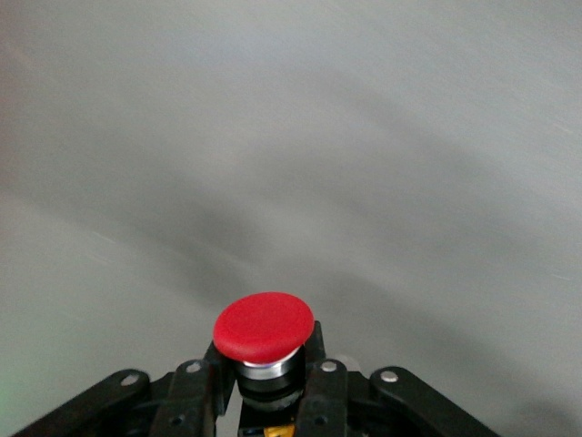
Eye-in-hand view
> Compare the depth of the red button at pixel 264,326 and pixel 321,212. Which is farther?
pixel 321,212
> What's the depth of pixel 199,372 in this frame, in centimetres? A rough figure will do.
around 12 cm
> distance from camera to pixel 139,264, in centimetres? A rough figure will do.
around 25 cm
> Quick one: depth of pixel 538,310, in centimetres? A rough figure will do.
around 22 cm
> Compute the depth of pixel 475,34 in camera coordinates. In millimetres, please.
around 168 mm
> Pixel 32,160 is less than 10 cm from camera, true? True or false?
false
